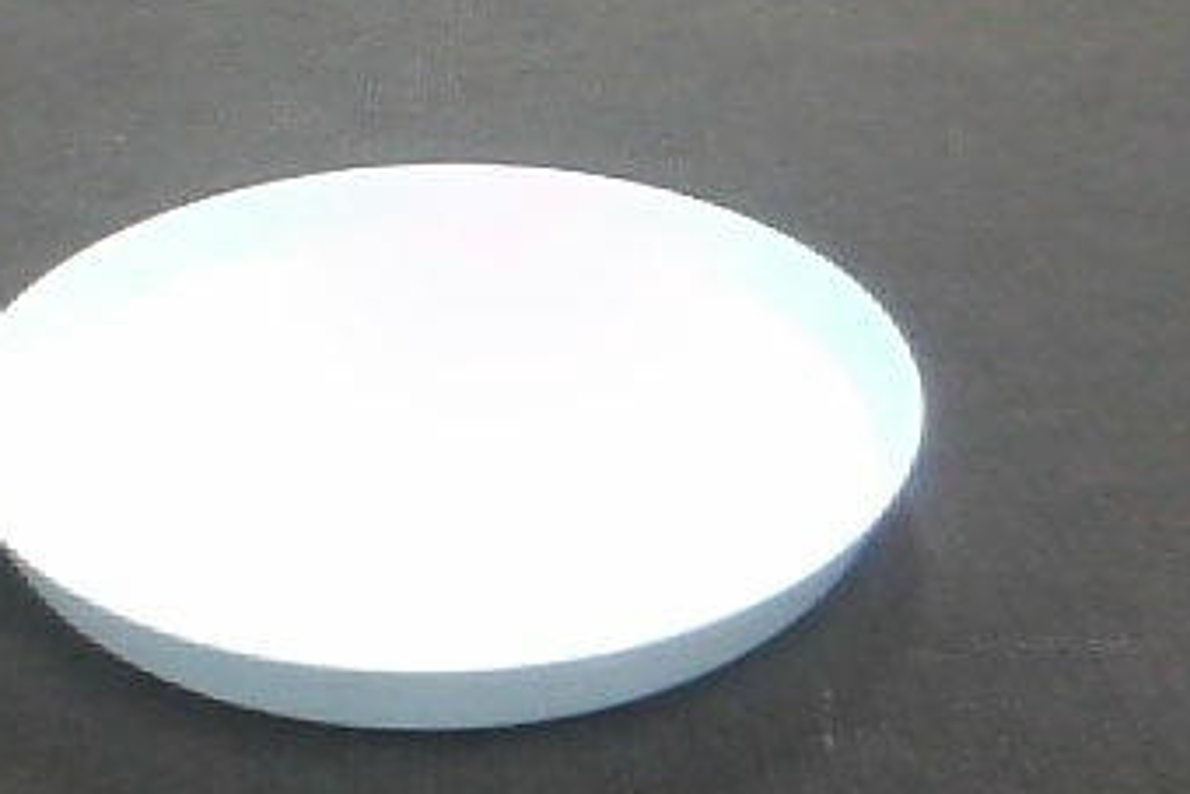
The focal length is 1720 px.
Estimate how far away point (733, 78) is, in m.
0.541
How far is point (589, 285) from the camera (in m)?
0.406
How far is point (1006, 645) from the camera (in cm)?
29.1
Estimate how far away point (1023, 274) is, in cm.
41.4
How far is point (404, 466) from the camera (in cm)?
33.1
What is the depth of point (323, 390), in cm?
36.1
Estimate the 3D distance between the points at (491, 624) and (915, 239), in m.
0.187
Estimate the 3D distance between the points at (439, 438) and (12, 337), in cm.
8.9
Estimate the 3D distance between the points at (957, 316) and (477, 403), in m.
0.118
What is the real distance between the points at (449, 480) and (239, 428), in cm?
4.8
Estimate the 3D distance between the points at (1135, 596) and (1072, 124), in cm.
23.2
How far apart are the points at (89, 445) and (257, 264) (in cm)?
7.7
